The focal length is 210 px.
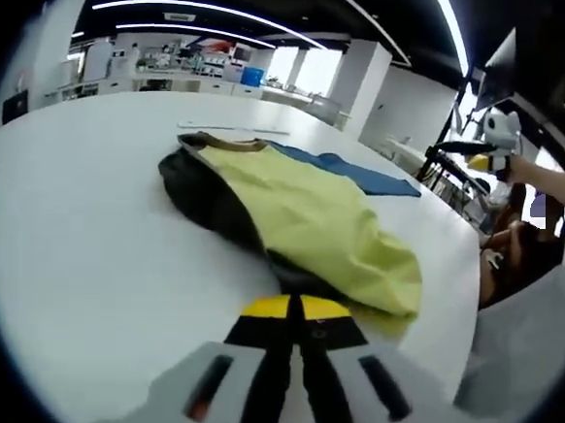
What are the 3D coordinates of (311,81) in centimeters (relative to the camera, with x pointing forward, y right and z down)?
(502.1, 78.0, -374.6)

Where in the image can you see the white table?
(83, 205)

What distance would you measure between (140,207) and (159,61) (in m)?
6.247

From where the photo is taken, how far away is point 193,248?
0.512 feet

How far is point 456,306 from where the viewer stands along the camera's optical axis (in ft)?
0.565

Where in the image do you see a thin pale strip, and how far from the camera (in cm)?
(234, 128), 43.8 cm

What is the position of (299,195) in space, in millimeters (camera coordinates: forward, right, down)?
(249, 21, -20)

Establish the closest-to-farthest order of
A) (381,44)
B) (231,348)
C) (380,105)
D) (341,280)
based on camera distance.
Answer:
1. (231,348)
2. (341,280)
3. (381,44)
4. (380,105)

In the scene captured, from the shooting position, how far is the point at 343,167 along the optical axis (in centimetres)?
42.9

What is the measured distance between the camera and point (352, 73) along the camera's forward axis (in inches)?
135.00

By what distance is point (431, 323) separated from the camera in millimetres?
147

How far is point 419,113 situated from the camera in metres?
3.525

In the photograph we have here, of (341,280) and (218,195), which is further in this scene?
(218,195)

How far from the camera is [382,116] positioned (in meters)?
4.231

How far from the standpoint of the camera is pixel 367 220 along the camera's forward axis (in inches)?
7.28

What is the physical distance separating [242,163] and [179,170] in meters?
0.106

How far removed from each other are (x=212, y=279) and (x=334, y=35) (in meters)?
5.680

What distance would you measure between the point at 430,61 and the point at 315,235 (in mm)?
5035

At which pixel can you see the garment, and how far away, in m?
(287,211), 0.193 m

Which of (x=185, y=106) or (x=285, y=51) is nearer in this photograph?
(x=185, y=106)
